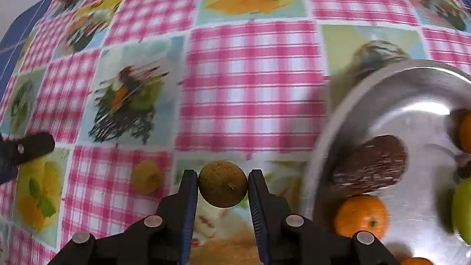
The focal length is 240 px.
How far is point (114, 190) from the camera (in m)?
0.192
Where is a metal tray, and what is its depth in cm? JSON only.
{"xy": [414, 90], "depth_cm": 14.4}
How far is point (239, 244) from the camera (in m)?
0.152
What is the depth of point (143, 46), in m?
0.246
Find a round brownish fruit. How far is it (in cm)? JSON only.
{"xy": [223, 185], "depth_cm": 11.7}
